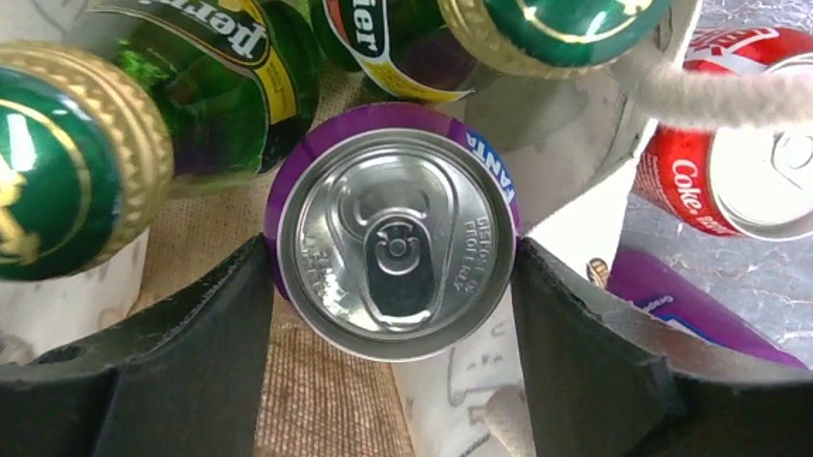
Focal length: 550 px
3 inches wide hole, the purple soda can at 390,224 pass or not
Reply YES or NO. YES
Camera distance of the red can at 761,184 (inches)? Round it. It's roughly 6 inches from the lens.
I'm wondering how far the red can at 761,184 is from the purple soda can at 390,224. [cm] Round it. Somewhere around 11 centimetres.
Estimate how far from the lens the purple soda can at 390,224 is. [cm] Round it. Close to 13 centimetres.
